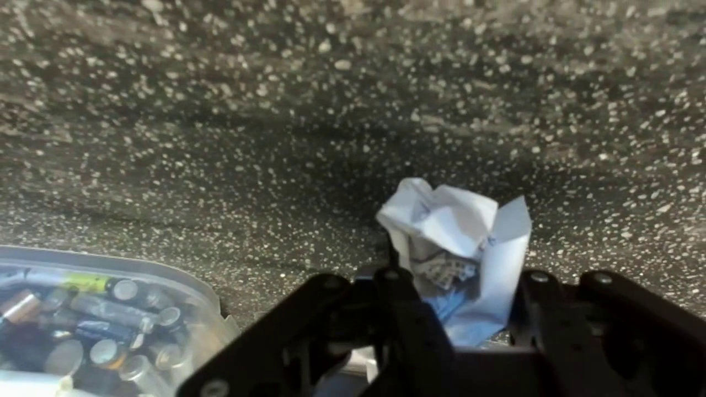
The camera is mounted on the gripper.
farther target (the crumpled white paper at <455, 220>, the spot at <640, 306>) ... The crumpled white paper at <455, 220>
farther target (the spot at <294, 349>, the spot at <500, 180>) ... The spot at <500, 180>
farther target (the spot at <186, 19>, the spot at <75, 143>) ... The spot at <75, 143>
farther target (the spot at <556, 355>, the spot at <57, 85>) ... The spot at <57, 85>
3D dist the crumpled white paper at <455, 220> to the spot at <294, 349> ... 7 cm
